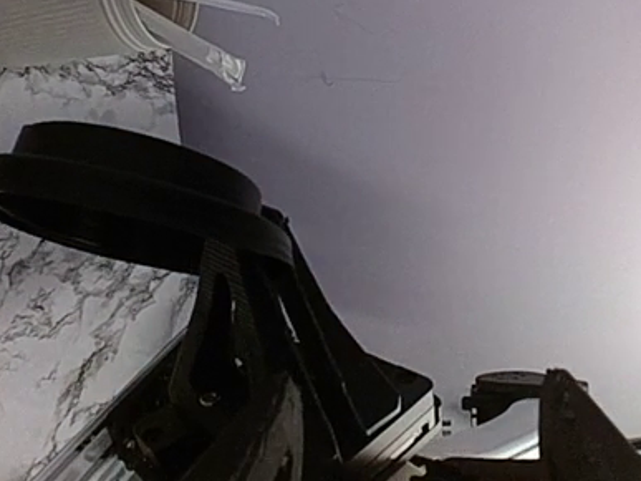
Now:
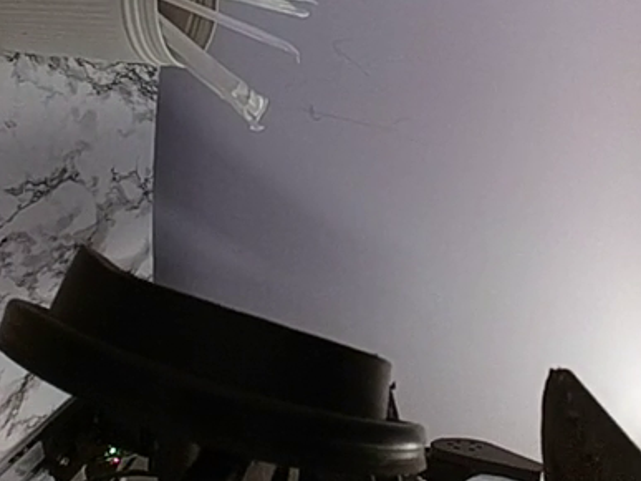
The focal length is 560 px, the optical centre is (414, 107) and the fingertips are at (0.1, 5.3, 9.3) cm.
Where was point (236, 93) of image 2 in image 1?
[211, 59]
